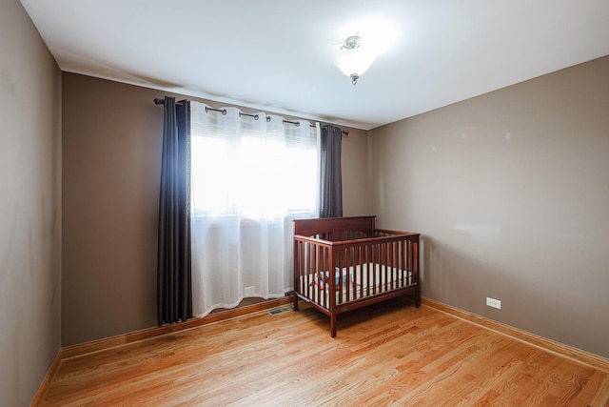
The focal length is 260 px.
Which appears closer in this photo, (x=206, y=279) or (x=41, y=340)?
(x=41, y=340)

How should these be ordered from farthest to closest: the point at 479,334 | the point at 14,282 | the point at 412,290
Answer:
the point at 412,290 → the point at 479,334 → the point at 14,282

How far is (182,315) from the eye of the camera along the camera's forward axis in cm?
246

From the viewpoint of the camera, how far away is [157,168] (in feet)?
8.05

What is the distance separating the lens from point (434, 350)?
7.25 feet

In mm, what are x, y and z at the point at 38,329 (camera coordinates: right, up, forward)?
(-1698, -802, 1679)

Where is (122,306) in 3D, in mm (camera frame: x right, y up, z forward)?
(-1606, -906, 2316)

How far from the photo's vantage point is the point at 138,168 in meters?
2.38

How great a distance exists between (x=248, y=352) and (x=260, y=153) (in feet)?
6.35

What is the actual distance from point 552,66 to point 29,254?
3.89 meters

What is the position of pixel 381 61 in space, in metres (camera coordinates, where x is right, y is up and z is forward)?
(0.58, 1.07, 1.99)

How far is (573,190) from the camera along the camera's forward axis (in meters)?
2.10

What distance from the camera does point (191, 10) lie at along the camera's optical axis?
1479mm

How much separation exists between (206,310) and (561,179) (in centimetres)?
336

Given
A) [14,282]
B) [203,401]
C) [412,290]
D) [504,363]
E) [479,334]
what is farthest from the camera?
[412,290]

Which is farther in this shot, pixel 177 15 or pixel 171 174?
pixel 171 174

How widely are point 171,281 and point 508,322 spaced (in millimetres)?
3146

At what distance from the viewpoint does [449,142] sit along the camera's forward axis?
295 centimetres

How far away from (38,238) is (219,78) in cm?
174

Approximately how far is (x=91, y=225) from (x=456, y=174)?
3.55 metres

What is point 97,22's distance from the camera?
1.58m

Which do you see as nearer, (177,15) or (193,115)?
(177,15)

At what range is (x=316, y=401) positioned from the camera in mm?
1643
